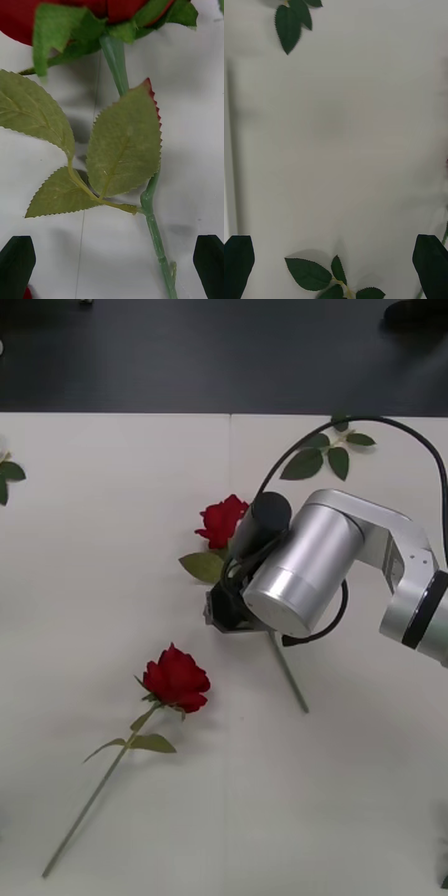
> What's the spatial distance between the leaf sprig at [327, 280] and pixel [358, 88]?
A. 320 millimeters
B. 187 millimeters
A
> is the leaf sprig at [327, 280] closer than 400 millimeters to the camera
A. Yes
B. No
A
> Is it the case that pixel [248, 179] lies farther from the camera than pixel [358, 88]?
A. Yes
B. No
B
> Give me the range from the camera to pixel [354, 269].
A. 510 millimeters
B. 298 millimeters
B
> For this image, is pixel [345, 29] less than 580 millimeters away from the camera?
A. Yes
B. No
A
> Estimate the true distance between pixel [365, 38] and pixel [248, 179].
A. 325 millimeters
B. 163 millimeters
A
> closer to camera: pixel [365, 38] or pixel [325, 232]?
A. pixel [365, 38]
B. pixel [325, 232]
B
